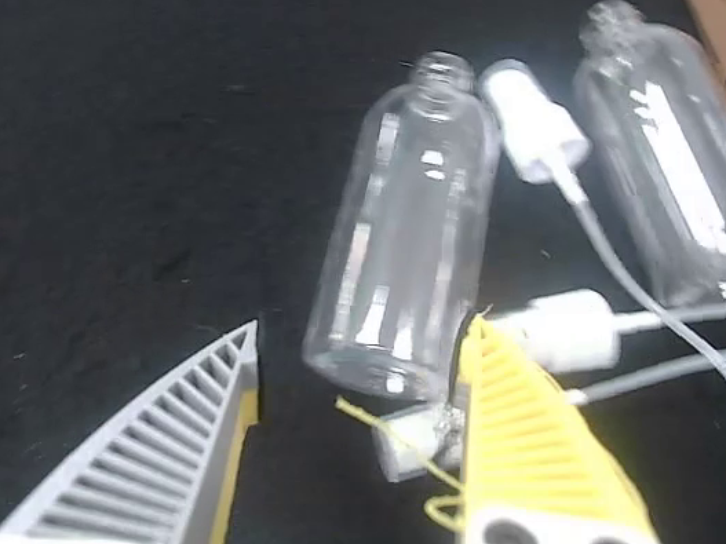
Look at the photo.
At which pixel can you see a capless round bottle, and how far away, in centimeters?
405,241, 18.2 cm
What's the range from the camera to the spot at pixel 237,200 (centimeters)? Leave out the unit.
21.8
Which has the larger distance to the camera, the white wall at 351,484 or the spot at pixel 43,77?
not found
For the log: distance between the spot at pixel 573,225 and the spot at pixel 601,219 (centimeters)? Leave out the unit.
1.0
